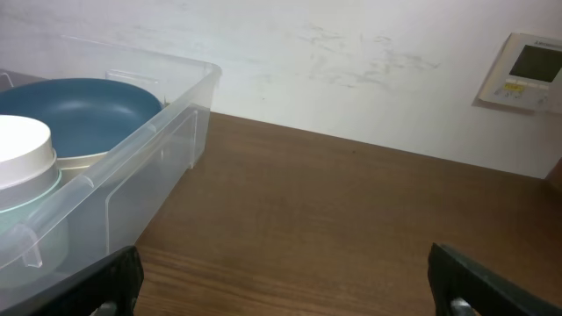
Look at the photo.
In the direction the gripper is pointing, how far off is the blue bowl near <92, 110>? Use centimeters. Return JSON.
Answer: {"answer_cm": 34}
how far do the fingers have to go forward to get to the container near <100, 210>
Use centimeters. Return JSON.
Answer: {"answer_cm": 10}
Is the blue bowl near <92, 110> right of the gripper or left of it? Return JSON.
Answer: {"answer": "left"}
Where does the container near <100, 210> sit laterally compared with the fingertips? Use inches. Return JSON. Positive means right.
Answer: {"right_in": -5}
